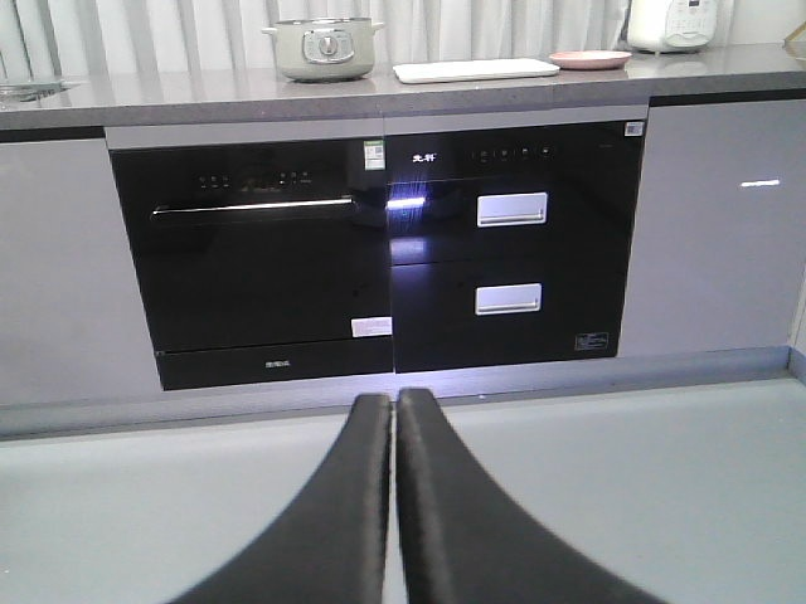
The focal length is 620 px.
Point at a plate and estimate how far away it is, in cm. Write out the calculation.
Position in the image: (581, 59)
Endpoints: (552, 60), (626, 60)
Apparent size = 626 - 552 = 74 px
Actual size ~ 17.1 cm
Depth = focal length * actual size / apparent size = 620 * 17.1 / 74 = 143.3 cm
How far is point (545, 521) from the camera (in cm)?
128.1
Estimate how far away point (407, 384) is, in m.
1.643
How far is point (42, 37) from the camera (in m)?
1.792
